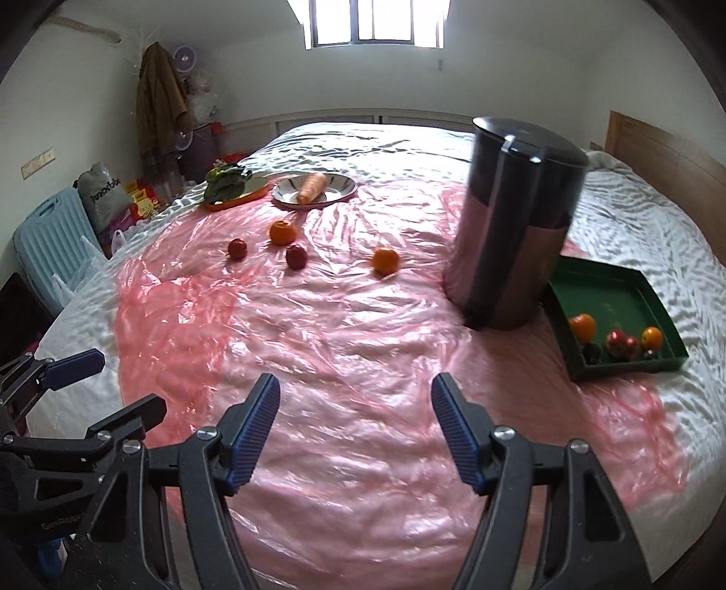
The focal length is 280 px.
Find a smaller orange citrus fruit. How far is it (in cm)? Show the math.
Pixel: (386, 261)
Edge pixels: (371, 266), (399, 255)
Size in the image = sqrt((399 - 371)^2 + (266 - 255)^2) = 30 px
Real size: about 4.2 cm
Depth = focal length * real size / size in the image = 280 * 4.2 / 30 = 39.2 cm
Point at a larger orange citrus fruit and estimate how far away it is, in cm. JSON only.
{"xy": [283, 231], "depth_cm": 43.4}
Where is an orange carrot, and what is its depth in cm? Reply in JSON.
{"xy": [312, 187], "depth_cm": 54.1}
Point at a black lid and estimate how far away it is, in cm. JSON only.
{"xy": [534, 139], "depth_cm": 18.0}
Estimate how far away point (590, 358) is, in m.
0.24
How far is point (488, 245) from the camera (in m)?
0.21
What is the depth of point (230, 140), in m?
1.90
